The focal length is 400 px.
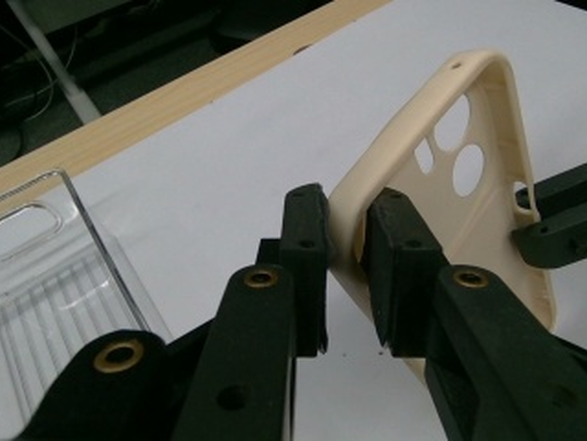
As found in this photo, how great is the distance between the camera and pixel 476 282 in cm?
7.3

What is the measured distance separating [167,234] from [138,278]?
40mm

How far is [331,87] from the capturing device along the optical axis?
0.40 m

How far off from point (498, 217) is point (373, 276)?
8.5 cm

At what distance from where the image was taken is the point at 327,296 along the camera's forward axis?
0.27 m

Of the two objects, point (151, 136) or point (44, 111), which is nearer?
point (151, 136)

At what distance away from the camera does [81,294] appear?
0.960 feet

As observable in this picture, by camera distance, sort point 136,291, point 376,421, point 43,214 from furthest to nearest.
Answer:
point 43,214 > point 136,291 > point 376,421

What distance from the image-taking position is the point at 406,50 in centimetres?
42.3

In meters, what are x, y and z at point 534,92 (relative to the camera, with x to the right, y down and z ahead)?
(0.229, -0.121, 0.361)

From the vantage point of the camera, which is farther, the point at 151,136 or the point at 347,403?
the point at 151,136

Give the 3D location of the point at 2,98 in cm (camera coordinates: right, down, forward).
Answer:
(-112.4, -47.3, 161.0)

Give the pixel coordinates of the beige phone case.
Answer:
[470,175]

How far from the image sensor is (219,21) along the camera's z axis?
95.1cm

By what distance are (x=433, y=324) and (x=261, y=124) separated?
0.33 m

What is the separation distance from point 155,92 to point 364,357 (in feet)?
1.25

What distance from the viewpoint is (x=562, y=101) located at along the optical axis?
1.145ft

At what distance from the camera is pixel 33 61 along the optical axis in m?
1.65
